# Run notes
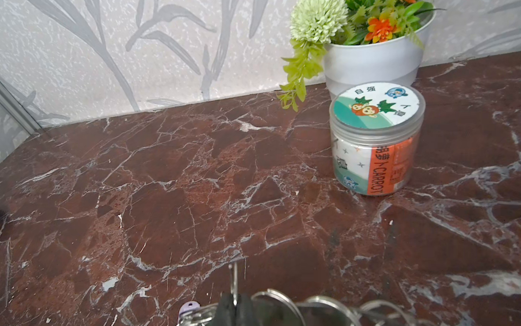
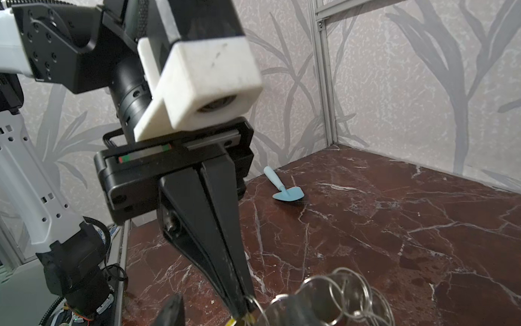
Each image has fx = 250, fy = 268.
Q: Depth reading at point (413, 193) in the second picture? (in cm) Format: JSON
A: {"estimate_cm": 57.2}
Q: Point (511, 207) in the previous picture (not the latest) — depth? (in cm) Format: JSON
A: {"estimate_cm": 26.7}
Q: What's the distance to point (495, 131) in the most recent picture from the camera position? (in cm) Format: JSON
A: {"estimate_cm": 55.0}
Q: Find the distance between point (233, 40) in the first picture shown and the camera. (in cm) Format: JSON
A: {"estimate_cm": 50.0}
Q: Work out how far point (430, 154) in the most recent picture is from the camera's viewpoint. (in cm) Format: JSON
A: {"estimate_cm": 67.8}
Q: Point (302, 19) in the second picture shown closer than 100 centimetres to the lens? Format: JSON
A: {"estimate": true}
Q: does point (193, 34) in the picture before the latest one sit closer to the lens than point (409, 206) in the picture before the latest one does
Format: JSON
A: {"estimate": false}
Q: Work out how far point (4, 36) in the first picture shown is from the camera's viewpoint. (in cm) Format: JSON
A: {"estimate_cm": 54.2}
